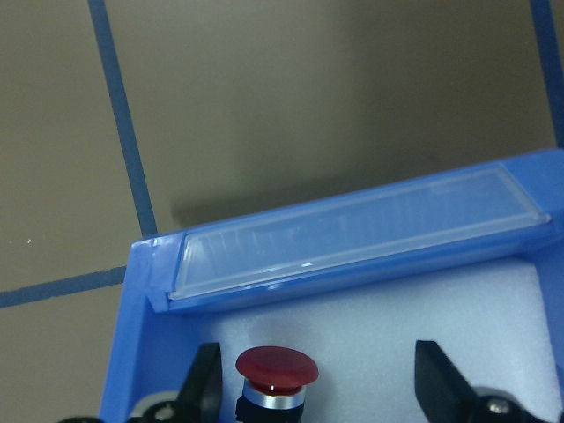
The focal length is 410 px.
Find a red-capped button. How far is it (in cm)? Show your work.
Location: (278, 370)
Opposite edges: (238, 370), (317, 370)
Span in the image = 317 - 238 = 79 px
True span ≈ 3.6 cm
Distance = focal length × true span / span in the image = 410 × 3.6 / 79 = 18.7 cm
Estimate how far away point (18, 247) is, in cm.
25.3
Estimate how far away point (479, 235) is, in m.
0.162
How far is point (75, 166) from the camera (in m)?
0.245
